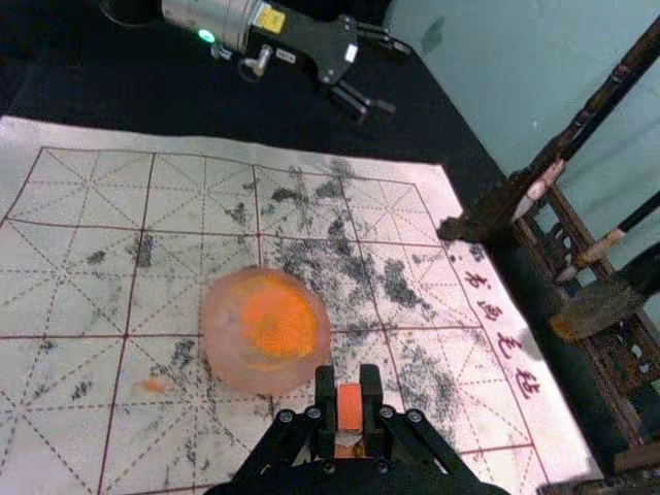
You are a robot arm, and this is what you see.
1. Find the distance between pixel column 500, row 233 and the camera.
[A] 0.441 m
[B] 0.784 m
[A] 0.441 m
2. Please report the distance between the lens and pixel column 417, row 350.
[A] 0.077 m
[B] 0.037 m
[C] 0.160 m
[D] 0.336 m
[D] 0.336 m
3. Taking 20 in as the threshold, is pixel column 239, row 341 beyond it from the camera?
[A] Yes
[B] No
[B] No
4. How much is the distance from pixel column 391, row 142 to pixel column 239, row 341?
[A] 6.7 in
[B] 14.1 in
[B] 14.1 in
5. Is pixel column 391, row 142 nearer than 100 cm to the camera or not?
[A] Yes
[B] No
[A] Yes
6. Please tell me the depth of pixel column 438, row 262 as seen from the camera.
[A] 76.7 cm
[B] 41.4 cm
[B] 41.4 cm
